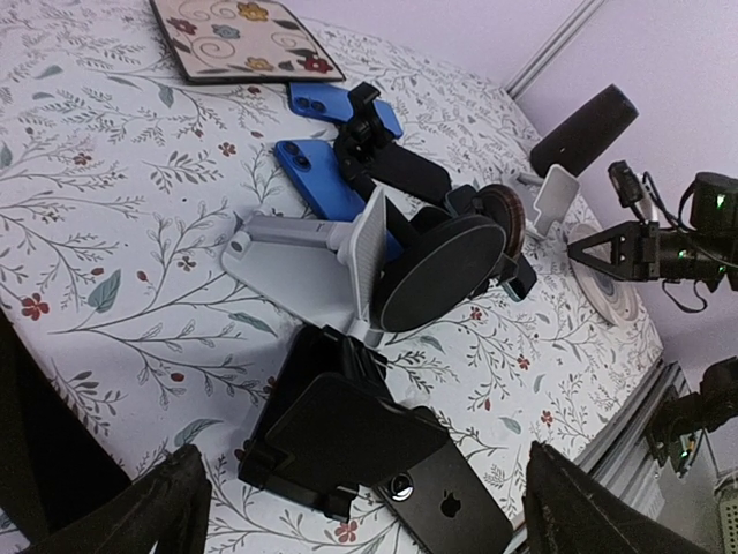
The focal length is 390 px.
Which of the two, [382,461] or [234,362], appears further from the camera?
[234,362]

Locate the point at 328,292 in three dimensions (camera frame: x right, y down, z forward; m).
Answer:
(-0.028, 0.016, 0.294)

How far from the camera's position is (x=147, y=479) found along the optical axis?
71 mm

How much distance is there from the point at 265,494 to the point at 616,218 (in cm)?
81.0

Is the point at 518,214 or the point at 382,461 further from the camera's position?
the point at 518,214

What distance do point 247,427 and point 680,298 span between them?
80.4 centimetres

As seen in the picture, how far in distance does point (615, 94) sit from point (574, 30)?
0.34 metres

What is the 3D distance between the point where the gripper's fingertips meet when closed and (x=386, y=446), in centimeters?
8.2

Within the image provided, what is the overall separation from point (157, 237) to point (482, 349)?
11.44 inches

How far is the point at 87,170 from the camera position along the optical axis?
0.24 m

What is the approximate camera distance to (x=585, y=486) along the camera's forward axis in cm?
6.7

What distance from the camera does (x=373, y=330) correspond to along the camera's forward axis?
0.28 meters

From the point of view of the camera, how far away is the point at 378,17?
1.932 ft

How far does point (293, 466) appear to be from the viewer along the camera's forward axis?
190 millimetres

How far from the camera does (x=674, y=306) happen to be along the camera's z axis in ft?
2.04

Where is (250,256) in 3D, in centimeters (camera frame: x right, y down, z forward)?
(-8.1, -1.0, 27.0)

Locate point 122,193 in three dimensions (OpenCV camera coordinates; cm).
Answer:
(-18.0, -5.8, 25.0)

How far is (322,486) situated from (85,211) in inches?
9.46

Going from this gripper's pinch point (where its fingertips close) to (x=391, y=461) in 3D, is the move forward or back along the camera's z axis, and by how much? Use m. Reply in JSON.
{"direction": "forward", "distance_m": 0.083}

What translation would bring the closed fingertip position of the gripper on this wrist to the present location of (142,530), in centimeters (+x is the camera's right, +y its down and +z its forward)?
(-4.6, 0.1, -3.4)

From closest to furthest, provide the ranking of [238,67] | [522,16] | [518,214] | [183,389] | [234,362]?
[183,389]
[234,362]
[518,214]
[238,67]
[522,16]

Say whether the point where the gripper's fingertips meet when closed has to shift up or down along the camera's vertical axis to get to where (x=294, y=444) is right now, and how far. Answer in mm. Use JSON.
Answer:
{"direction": "down", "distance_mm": 33}

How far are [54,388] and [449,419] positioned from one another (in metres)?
0.28

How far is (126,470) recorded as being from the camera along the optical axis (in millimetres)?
169

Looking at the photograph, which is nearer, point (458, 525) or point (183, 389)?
point (183, 389)

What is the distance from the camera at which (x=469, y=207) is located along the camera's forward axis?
1.227 feet

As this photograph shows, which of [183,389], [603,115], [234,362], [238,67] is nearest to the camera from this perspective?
[183,389]
